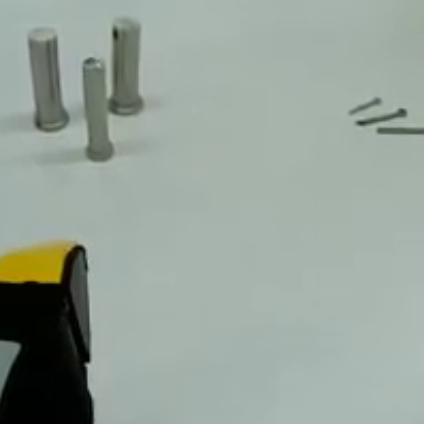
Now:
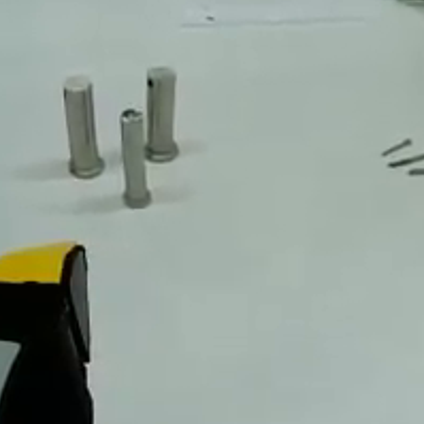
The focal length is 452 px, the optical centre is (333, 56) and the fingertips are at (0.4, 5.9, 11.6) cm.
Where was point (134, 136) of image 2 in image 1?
[96, 86]
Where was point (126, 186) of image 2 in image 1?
[89, 139]
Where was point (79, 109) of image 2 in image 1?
[44, 60]
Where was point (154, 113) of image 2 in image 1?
[119, 66]
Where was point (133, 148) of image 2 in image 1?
[95, 98]
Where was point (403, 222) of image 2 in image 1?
[374, 186]
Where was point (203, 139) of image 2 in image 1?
[170, 93]
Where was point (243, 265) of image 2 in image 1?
[206, 220]
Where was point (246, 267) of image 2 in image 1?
[208, 222]
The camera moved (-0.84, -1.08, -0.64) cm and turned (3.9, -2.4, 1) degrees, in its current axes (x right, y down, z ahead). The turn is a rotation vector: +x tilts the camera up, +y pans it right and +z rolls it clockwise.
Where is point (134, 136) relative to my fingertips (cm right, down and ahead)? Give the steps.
Match in image 1: (96, 86)
Lens distortion: too large to triangulate
Depth: about 23.4 cm
Right of the camera: about -11.2 cm
Down from the camera: about 4.5 cm
Offset = (right, down, depth) - fingertips = (-11.2, 4.5, 23.4) - (0.4, 5.9, 11.6) = (-11.6, -1.4, 11.8) cm
Between the fingers? no
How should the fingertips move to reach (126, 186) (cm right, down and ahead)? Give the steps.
Match in image 1: (89, 139)
Lens distortion: too large to triangulate
Depth: about 24.6 cm
Right of the camera: about -12.6 cm
Down from the camera: about 7.9 cm
Offset = (right, down, depth) - fingertips = (-12.6, 7.9, 24.6) - (0.4, 5.9, 11.6) = (-13.0, 2.0, 13.0) cm
Between the fingers? no
